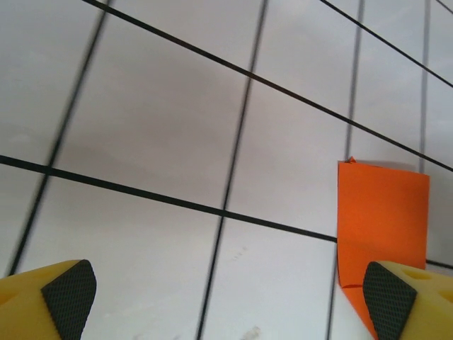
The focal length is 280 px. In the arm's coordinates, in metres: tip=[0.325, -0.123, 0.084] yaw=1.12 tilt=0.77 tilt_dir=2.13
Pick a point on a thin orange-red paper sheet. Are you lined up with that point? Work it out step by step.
Thin orange-red paper sheet: at (383, 202)
Going straight down, the gripper lands at: (168, 251)
Offset right in the image ≈ 0.186 m
Offset up in the image ≈ 0.033 m
Image right, in the arm's axes = (cos(yaw), sin(yaw)) = (cos(1.12), sin(1.12)) = (0.436, 0.900)
Image up, in the arm's axes = (-sin(yaw), cos(yaw)) = (-0.900, 0.436)
Move = offset right · image right + offset up · image up = 0.186 · (0.436, 0.900) + 0.033 · (-0.900, 0.436) = (0.051, 0.182) m
Target = tip + move = (0.325, -0.123) + (0.051, 0.182) = (0.376, 0.059) m
Distance to move = √(0.051² + 0.182²) = 0.189 m
Lined up (within 0.02 m)? 0.189 ≥ 0.02, so no
